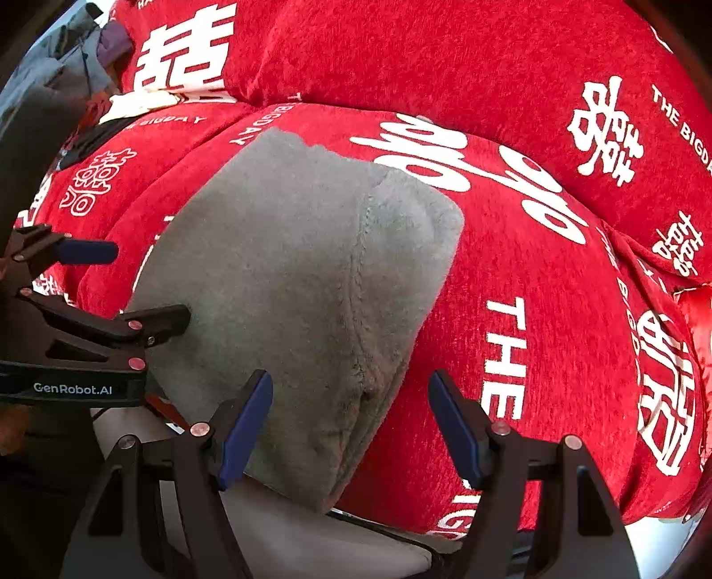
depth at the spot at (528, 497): 142 mm
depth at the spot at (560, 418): 166 mm
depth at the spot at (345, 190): 209 mm
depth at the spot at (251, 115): 427 mm
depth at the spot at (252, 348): 143 mm
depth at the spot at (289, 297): 156 mm
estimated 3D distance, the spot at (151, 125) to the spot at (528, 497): 833 mm
